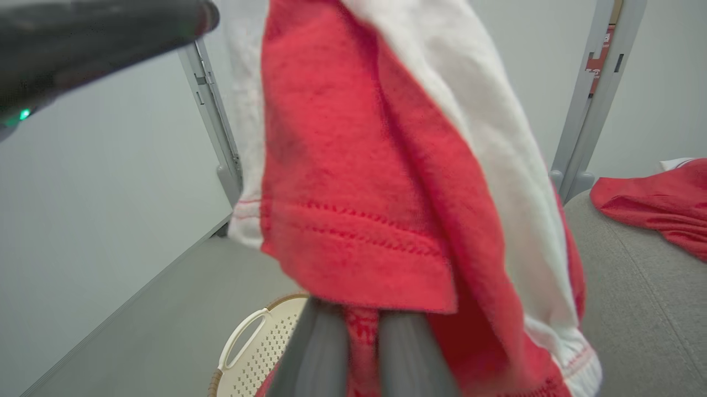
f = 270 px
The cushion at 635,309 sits 0.256 m from the camera.
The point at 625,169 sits 0.600 m from the camera.
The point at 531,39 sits 0.543 m from the camera.
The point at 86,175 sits 0.521 m from the camera.
